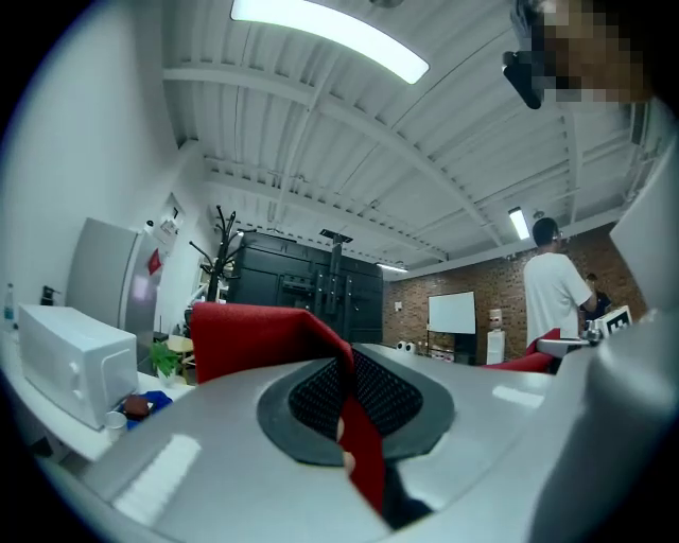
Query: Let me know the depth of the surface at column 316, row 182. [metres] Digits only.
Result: 2.1
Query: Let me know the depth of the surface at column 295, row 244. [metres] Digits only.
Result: 1.1
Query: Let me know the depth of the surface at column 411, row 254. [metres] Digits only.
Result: 4.2
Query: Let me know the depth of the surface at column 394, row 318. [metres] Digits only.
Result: 5.2
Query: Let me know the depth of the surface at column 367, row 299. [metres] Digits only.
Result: 1.2
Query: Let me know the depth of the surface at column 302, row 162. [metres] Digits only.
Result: 1.8
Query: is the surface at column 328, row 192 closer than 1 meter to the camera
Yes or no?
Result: no
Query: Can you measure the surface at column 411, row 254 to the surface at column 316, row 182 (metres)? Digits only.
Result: 3.2
